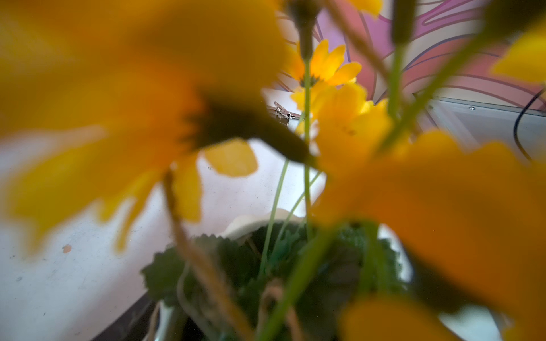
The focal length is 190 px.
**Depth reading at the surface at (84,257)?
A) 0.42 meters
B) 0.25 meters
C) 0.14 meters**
C) 0.14 meters

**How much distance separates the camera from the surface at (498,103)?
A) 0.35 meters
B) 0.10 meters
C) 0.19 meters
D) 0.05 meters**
A) 0.35 meters

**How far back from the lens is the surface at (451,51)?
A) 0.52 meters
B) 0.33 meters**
B) 0.33 meters

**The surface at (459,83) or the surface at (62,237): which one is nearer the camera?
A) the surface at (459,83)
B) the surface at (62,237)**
B) the surface at (62,237)

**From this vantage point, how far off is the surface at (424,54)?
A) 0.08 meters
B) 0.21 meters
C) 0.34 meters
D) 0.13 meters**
C) 0.34 meters

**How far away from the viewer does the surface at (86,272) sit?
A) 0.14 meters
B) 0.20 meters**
A) 0.14 meters

